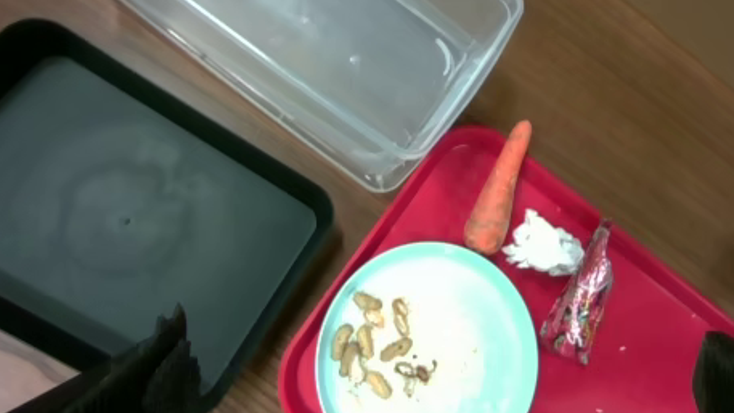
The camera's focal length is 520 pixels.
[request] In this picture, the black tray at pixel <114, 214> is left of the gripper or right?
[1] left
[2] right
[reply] 1
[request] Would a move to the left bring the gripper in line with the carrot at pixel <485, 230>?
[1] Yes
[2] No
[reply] 2
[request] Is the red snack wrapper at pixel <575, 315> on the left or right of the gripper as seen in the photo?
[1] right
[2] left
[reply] 1
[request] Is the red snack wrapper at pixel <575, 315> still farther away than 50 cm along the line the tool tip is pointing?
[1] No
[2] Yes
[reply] 1
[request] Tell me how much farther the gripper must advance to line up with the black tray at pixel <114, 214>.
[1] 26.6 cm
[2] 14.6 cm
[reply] 1
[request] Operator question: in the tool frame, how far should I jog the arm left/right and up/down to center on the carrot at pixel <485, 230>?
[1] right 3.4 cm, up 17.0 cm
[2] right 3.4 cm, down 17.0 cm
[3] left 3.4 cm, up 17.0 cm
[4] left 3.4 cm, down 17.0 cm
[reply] 2
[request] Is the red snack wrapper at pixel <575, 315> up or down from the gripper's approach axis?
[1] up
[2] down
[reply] 2
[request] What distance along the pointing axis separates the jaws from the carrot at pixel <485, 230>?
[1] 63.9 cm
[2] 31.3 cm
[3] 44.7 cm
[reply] 2
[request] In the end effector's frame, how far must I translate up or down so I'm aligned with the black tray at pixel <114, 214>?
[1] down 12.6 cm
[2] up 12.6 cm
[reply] 1
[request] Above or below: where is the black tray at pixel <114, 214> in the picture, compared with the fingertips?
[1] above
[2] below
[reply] 1
